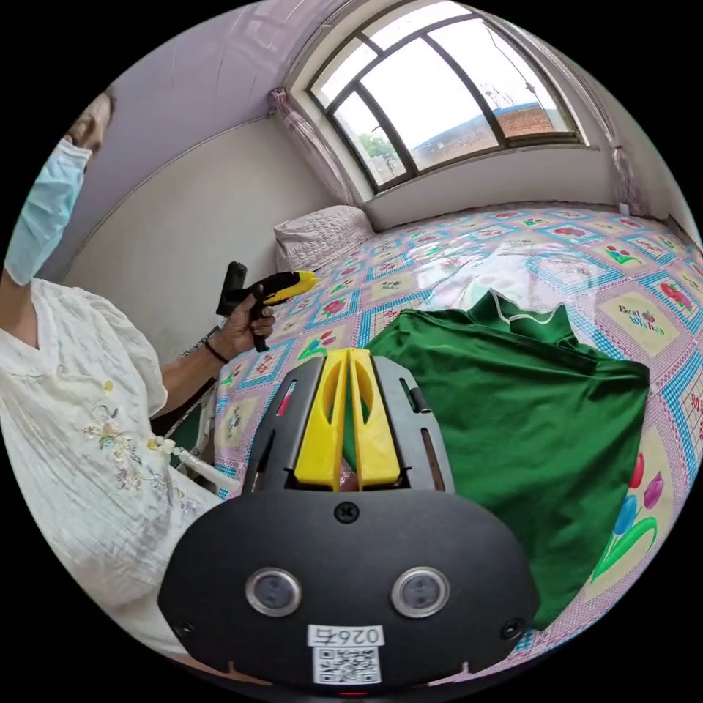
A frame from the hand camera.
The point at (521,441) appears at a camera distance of 0.23 m.
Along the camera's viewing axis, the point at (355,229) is 2.53 m out.
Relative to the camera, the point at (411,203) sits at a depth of 1.99 m.
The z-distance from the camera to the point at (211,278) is 2.49 m.
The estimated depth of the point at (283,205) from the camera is 2.52 m.
